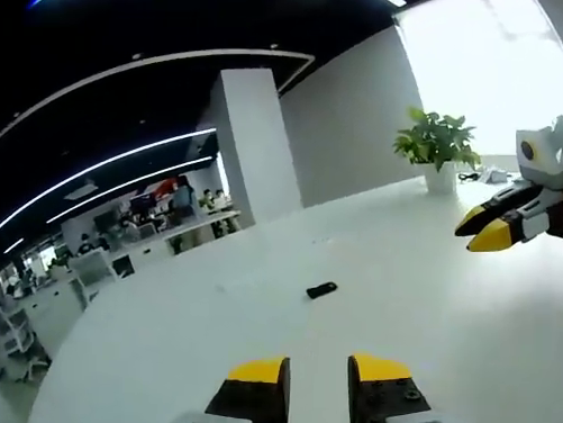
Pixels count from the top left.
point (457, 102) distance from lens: 1.7 meters
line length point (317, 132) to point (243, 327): 3.7 meters
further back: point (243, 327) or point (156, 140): point (156, 140)
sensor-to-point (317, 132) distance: 3.6 meters
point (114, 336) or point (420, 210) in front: point (114, 336)
